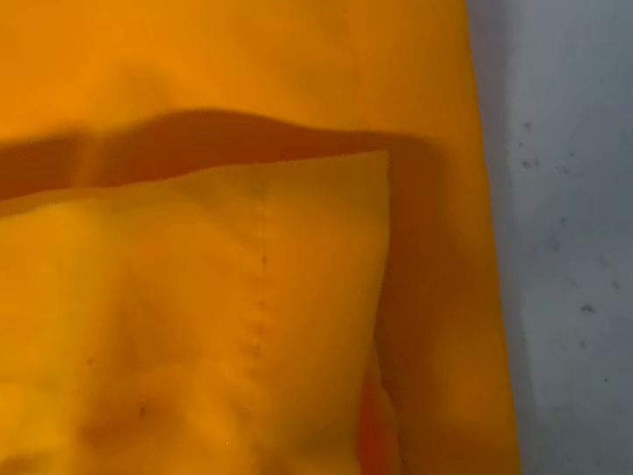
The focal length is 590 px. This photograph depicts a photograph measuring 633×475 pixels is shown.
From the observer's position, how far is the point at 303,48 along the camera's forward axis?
111 mm

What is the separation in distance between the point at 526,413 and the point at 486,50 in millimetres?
63

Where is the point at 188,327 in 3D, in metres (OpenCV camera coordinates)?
(-0.024, 0.016, 0.111)

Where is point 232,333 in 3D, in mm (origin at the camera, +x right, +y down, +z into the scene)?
(-15, 17, 110)

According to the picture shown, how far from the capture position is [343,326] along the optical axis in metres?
0.11

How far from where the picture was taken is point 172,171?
11.7 cm

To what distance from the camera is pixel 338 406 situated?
11.0 cm

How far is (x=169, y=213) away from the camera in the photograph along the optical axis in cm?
10.8

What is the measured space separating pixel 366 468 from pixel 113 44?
0.09m

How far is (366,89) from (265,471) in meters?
0.07

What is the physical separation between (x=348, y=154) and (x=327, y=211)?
0.039ft

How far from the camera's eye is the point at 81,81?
4.73 inches

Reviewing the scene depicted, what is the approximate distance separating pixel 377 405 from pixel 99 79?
0.08m

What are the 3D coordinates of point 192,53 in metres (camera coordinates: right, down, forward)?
(-0.023, -0.032, 0.114)

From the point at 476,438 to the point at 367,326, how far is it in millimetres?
28

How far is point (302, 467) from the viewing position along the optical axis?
0.364 ft

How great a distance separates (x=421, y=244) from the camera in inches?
4.35

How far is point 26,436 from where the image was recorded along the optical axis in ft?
0.40
